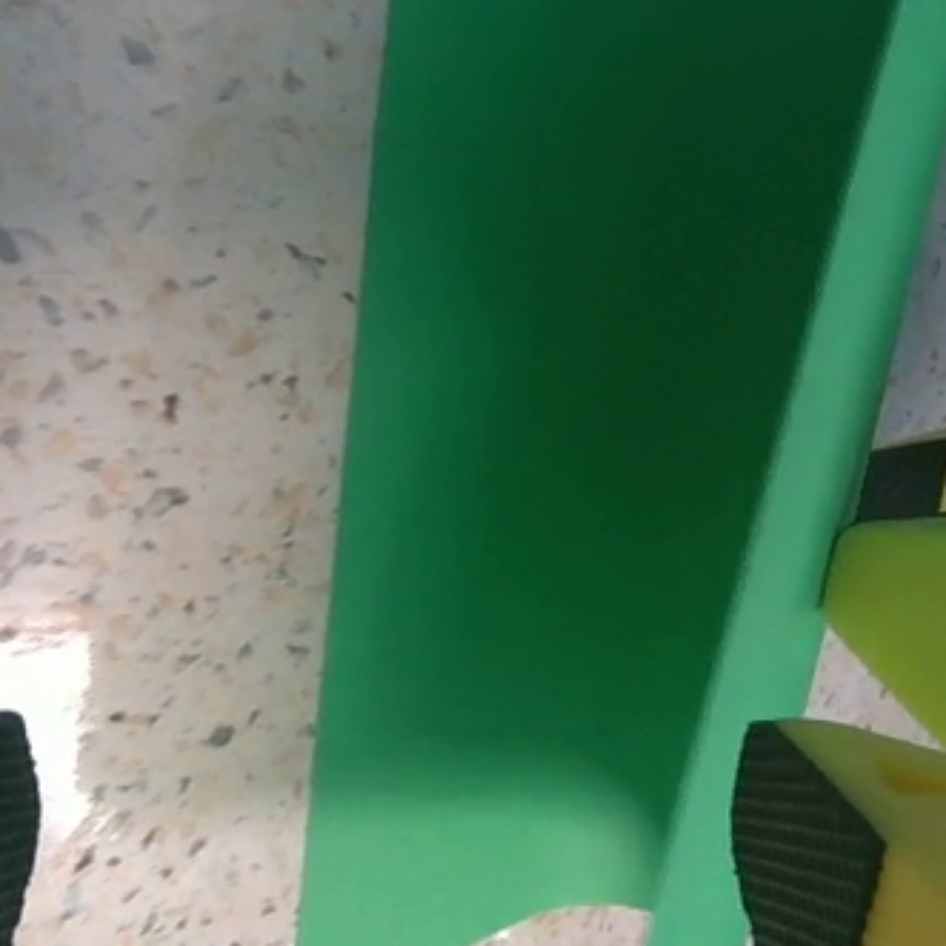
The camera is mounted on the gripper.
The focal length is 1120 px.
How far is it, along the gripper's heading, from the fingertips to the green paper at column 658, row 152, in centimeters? 11.0
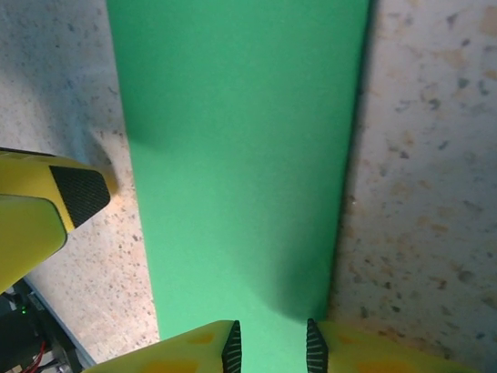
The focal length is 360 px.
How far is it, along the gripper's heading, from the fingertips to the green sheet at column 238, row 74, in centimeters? 2.4
